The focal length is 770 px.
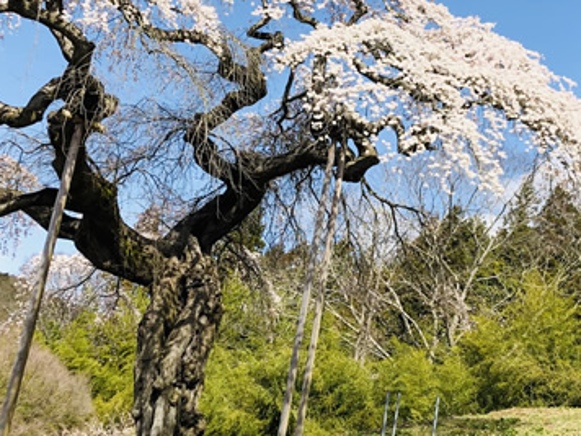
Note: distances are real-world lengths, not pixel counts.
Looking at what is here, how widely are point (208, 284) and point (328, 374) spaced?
712 centimetres

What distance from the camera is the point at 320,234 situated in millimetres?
12737

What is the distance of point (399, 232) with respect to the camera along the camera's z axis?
583 inches

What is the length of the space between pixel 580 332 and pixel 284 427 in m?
11.9

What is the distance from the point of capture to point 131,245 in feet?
42.0

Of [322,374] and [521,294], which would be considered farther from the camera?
[521,294]

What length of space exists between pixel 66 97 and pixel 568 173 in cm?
888

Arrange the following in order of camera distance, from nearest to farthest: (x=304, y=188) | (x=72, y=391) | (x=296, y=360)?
(x=296, y=360)
(x=304, y=188)
(x=72, y=391)

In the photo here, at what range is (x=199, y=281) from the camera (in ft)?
43.1

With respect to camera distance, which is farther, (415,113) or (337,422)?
(337,422)

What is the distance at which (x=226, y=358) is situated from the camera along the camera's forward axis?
2273cm

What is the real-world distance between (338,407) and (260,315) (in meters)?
3.07

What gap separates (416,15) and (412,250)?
14.9 feet

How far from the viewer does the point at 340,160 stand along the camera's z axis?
13.0 meters

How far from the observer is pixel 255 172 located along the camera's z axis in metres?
13.3

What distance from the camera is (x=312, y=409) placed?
769 inches

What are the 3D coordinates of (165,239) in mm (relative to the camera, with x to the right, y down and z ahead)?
(-2167, 368, 13467)

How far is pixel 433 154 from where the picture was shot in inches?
524

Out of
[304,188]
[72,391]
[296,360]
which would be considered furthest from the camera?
[72,391]

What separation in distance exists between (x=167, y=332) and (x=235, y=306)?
35.0 feet

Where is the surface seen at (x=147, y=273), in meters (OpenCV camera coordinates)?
(-2.38, 0.93, 12.93)

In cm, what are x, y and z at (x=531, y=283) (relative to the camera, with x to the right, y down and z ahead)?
(664, 180, 2109)

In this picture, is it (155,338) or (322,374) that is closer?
(155,338)
